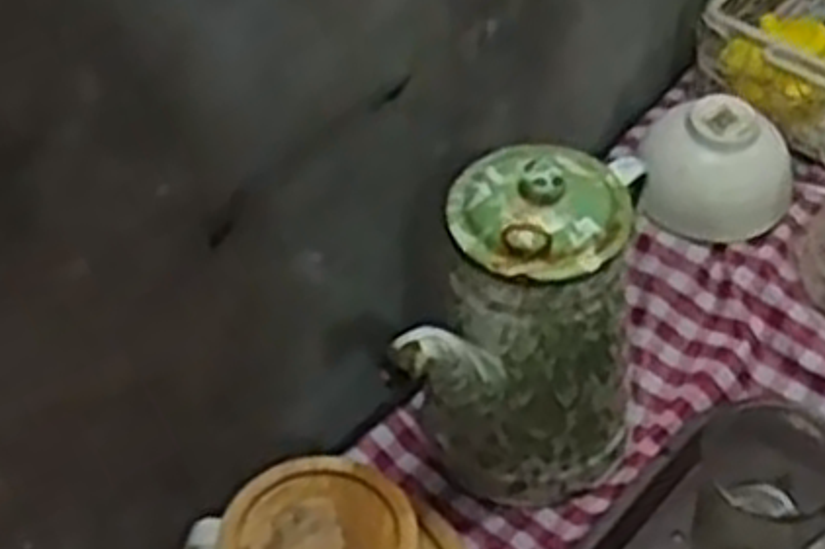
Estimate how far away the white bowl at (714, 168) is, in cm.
93.9
